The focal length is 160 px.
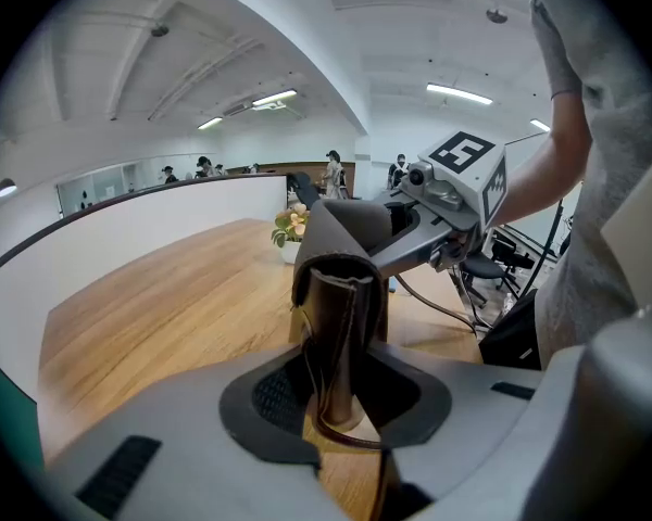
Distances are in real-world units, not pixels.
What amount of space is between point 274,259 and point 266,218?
2.473 feet

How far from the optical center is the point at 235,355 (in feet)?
0.65

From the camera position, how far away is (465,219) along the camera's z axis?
0.392ft

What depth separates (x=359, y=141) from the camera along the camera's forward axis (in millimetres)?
3408

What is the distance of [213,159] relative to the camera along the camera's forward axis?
15.240 ft

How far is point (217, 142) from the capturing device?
4.52 m

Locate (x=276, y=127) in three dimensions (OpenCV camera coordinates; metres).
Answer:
(-1.473, -3.902, 3.906)

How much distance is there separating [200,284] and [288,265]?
22.4 cm

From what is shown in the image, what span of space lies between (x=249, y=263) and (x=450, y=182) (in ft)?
1.51

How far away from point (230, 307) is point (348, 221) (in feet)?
0.91

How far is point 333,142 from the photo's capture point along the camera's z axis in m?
3.76

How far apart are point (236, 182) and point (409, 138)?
4.10m

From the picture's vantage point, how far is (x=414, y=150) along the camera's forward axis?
10.195 ft

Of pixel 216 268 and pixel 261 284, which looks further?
pixel 216 268

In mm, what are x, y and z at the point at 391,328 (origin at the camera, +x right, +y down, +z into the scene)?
(112, 117, 257)

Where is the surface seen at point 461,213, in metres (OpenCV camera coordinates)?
(0.127, -0.044, 0.124)

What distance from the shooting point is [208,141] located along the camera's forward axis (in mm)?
4292

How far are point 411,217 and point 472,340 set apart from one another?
0.26 metres

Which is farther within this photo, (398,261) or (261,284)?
(261,284)

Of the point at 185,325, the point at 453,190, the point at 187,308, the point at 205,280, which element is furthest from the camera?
the point at 205,280

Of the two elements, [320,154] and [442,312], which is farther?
[320,154]

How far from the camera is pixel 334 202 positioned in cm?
12.5

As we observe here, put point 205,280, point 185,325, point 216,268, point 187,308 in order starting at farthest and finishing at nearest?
point 216,268
point 205,280
point 187,308
point 185,325
